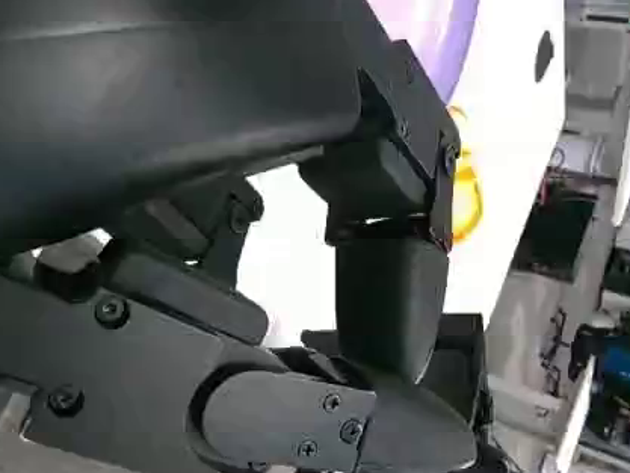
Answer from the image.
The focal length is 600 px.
Comparing the spot at pixel column 621, row 369 with the spot at pixel column 512, row 6, the nearer to the camera is the spot at pixel column 512, row 6.
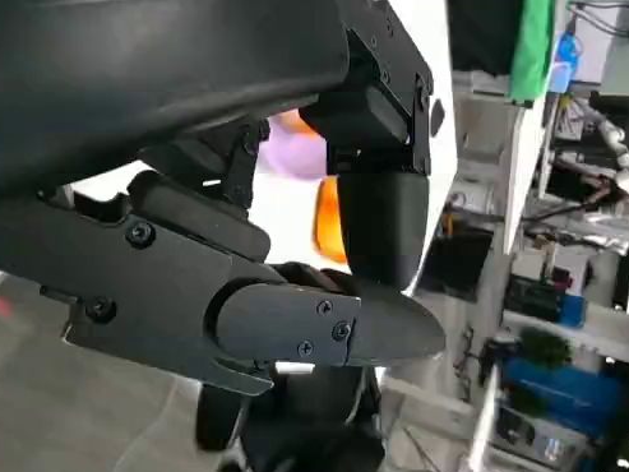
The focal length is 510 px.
Comparing the spot at pixel column 433, row 163 with the spot at pixel column 56, row 382, the nearer to the camera is the spot at pixel column 433, row 163.
